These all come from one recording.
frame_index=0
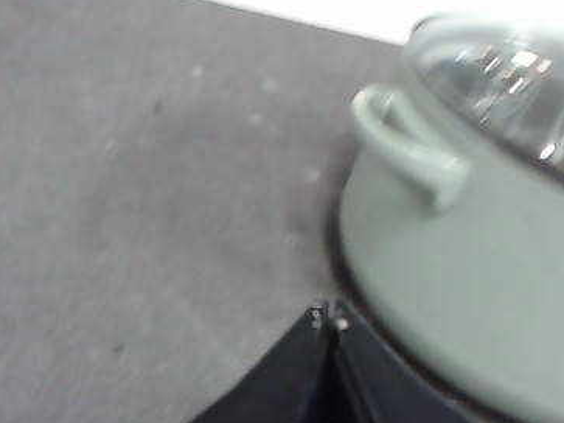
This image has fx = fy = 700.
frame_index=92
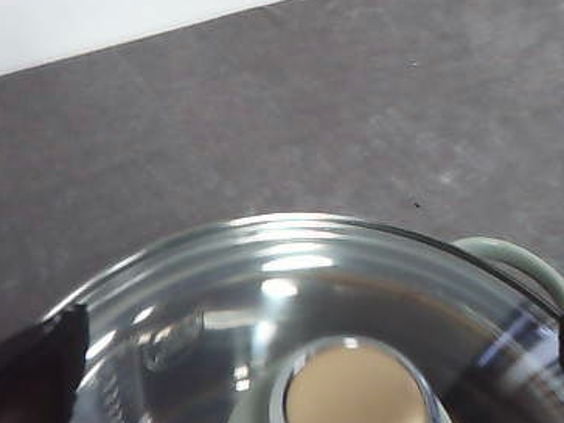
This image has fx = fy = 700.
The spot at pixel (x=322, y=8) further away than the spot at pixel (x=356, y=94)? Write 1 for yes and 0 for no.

1

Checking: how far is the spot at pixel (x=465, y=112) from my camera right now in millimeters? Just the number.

596

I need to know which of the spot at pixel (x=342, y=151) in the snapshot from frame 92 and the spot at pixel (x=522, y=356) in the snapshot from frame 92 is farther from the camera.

spot at pixel (x=342, y=151) in the snapshot from frame 92

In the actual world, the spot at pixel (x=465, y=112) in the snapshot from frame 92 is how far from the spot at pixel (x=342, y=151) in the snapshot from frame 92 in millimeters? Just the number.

124

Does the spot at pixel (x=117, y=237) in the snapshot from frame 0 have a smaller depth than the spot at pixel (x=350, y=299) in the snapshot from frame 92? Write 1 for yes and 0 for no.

0

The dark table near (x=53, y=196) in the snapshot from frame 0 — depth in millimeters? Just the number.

420

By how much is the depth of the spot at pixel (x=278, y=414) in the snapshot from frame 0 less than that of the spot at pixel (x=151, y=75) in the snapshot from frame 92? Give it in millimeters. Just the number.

516

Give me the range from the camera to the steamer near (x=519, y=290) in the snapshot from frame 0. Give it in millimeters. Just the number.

306

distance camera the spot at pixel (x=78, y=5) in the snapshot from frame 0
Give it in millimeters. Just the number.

669

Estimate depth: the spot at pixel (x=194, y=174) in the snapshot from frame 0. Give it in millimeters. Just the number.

477

